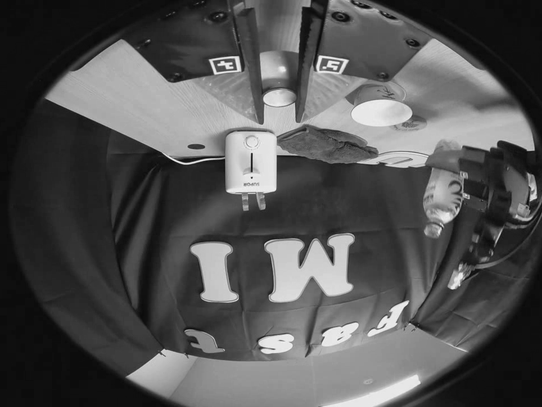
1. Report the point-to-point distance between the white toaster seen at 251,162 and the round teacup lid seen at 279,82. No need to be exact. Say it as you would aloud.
thirteen inches
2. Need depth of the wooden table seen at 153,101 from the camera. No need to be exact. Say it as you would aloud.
eight inches
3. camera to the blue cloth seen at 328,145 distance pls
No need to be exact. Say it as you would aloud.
seventeen inches
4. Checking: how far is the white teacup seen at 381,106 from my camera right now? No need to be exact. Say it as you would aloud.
seven inches
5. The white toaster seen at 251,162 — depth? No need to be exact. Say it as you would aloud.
sixteen inches
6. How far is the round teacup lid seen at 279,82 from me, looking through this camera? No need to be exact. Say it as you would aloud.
four inches
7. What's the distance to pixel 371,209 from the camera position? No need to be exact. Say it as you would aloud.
thirty inches
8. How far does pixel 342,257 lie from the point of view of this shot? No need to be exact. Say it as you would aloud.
twenty-eight inches
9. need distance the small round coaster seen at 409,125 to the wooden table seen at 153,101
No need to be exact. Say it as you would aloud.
twenty inches
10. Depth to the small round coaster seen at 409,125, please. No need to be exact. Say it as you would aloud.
eleven inches
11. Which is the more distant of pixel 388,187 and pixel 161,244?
pixel 388,187
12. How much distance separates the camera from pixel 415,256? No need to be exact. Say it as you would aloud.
thirty-one inches
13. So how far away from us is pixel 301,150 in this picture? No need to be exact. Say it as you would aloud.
nineteen inches
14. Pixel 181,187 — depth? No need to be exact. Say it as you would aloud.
twenty-six inches
